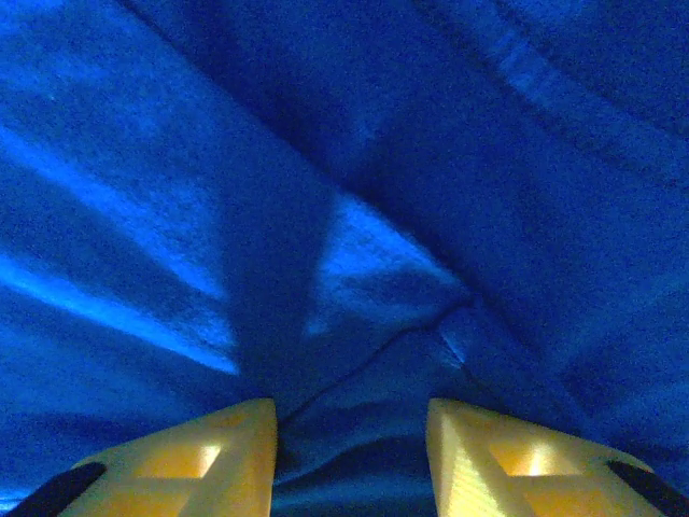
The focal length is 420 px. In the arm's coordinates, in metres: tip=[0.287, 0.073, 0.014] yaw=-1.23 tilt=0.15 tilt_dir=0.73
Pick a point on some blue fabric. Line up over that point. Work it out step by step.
Blue fabric: at (350, 212)
Where the gripper would land: (352, 419)
Error right in the picture ≈ 0.001 m
Error up in the picture ≈ 0.047 m
Picture right, in the arm's axes = (cos(yaw), sin(yaw)) = (cos(-1.23), sin(-1.23)) = (0.334, -0.942)
Picture up, in the arm's axes = (-sin(yaw), cos(yaw)) = (0.942, 0.334)
Move = error right * picture right + error up * picture up = 0.001 * (0.334, -0.942) + 0.047 * (0.942, 0.334) = (0.045, 0.015) m
Target = tip + move = (0.287, 0.073) + (0.045, 0.015) = (0.332, 0.088) m
Distance to move = sqrt(0.045^2 + 0.015^2) = 0.047 m
Lined up before moving (within 0.02 m)? 0.047 >= 0.02, so no
